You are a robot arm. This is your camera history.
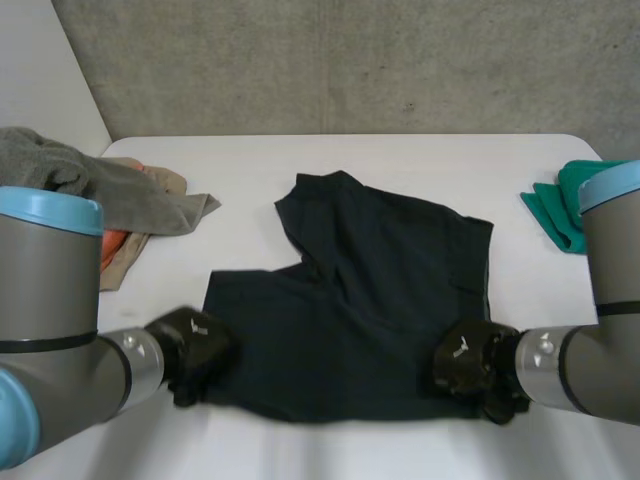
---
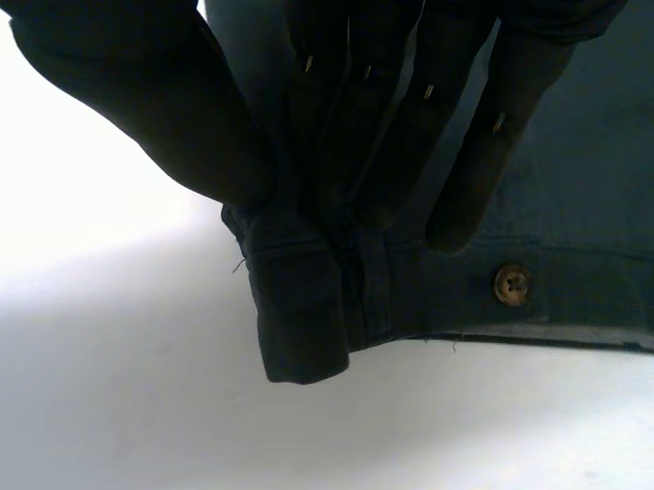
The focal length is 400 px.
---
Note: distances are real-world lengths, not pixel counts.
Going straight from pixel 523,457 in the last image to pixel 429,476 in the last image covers 5.1 cm.
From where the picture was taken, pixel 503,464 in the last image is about 20.6 cm away.
